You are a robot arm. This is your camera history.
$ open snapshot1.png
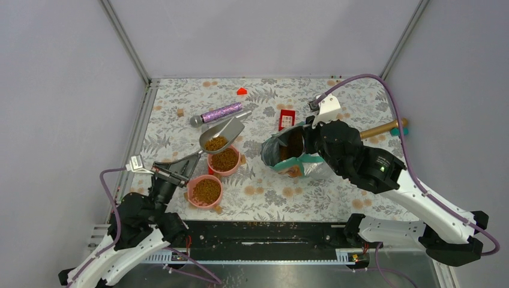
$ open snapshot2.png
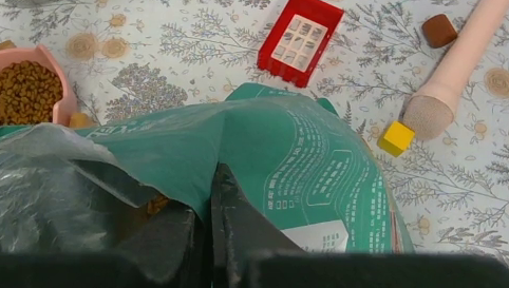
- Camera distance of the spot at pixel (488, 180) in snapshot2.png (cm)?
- 51.2 cm
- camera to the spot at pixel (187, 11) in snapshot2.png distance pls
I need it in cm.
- 55.7 cm
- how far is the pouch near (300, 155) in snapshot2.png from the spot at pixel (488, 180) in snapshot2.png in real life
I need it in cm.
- 39.4 cm
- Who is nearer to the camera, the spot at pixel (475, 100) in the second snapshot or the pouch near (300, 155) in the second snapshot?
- the pouch near (300, 155) in the second snapshot
